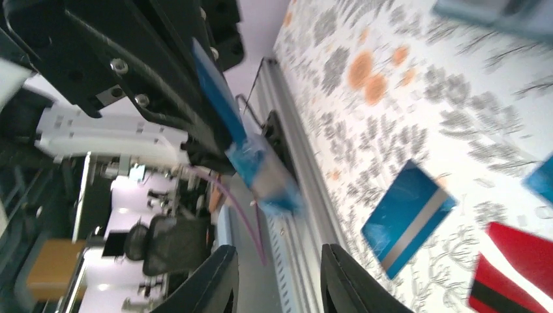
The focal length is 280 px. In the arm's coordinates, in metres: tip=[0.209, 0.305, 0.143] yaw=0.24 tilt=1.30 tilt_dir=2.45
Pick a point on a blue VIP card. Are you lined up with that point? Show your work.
Blue VIP card: pixel (415, 205)
Where the gripper would land if it went straight down: (524, 270)
Offset right in the picture ≈ -0.057 m
Offset up in the picture ≈ 0.049 m
Picture right, in the arm's axes = (cos(yaw), sin(yaw)) = (cos(0.24), sin(0.24)) = (0.971, 0.238)
Picture up, in the arm's axes = (-sin(yaw), cos(yaw)) = (-0.238, 0.971)
Move = offset right × picture right + offset up × picture up = -0.057 × (0.971, 0.238) + 0.049 × (-0.238, 0.971) = (-0.067, 0.034) m
New position = tip + move = (0.209, 0.305) + (-0.067, 0.034) = (0.142, 0.339) m
Length of the move = √((-0.067)² + 0.034²) = 0.075 m
Lined up (within 0.02 m)? 0.075 ≥ 0.02, so no
